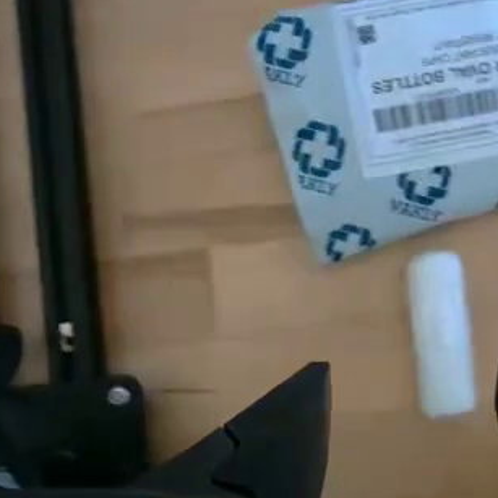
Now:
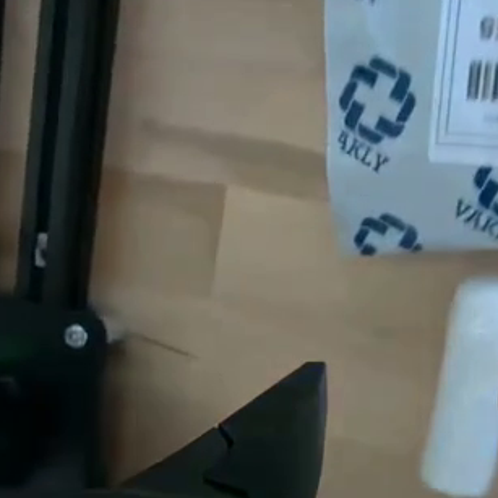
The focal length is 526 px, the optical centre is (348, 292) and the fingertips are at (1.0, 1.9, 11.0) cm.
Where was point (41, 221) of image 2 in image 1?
[62, 314]
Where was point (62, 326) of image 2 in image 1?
[104, 391]
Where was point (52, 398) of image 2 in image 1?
[107, 456]
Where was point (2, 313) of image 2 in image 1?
[48, 397]
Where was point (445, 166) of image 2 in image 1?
[377, 179]
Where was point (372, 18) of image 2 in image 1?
[303, 96]
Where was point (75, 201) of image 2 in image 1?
[86, 292]
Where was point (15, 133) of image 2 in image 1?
[18, 256]
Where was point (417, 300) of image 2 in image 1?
[380, 286]
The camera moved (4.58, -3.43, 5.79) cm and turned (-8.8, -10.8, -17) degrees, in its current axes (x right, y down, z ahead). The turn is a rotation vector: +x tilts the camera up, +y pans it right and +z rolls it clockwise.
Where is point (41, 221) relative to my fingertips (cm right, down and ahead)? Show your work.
In image 1: (62, 314)
Lens distortion: small
With the camera's turn undone = (62, 314) rotated by (8.8, 10.8, 17) degrees = (192, 170)
Disparity in x = 192 - 41 = 151 px
Pixels from centre = 192 - 348 = -156 px
Depth = (focal length * move right - pixels from centre * move ahead) / disparity = (526 * 4.58 - (-156) * 5.79) / 151 = (2409.08 - (-903.24)) / 151 = 3312.32 / 151 = 21.9 cm
Right of the camera ≈ -13.0 cm
Down from the camera ≈ -3.0 cm
Offset = (right, down, depth) - fingertips = (-13.0, -3.0, 21.9) - (1.0, 1.9, 11.0) = (-14.0, -4.9, 10.9) cm
If I closed now, would that point be between the fingertips? no
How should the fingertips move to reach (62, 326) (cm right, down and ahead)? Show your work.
In image 1: (104, 391)
Lens distortion: small
With the camera's turn undone = (104, 391) rotated by (8.8, 10.8, 17) degrees = (211, 250)
Disparity in x = 211 - 62 = 149 px
Pixels from centre = 211 - 348 = -137 px
Depth = (focal length * move right - pixels from centre * move ahead) / disparity = (526 * 4.58 - (-137) * 5.79) / 149 = (2409.08 - (-793.23)) / 149 = 3202.31 / 149 = 21.5 cm
Right of the camera = (x - centre x) * depth / focal length = (62 - 348) * 21.5 / 526 = -11.7 cm
Down from the camera = (y - centre y) * depth / focal length = (326 - 292) * 21.5 / 526 = 1.4 cm
Offset = (right, down, depth) - fingertips = (-11.7, 1.4, 21.5) - (1.0, 1.9, 11.0) = (-12.7, -0.5, 10.5) cm
If I closed now, would that point be between the fingertips? no
